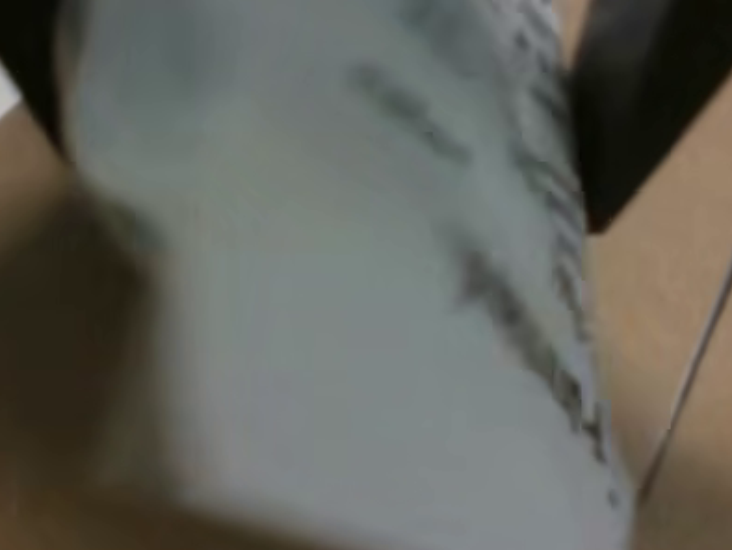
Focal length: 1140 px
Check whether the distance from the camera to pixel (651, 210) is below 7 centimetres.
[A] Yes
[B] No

B

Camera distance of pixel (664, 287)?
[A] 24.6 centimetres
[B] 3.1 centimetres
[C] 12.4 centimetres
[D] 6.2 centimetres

C

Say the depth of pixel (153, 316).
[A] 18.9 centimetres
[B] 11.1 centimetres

B

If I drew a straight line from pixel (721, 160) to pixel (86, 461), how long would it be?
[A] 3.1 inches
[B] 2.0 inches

A

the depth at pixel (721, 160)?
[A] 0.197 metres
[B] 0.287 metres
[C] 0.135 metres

C

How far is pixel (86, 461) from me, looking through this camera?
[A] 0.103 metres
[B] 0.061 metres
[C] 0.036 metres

A

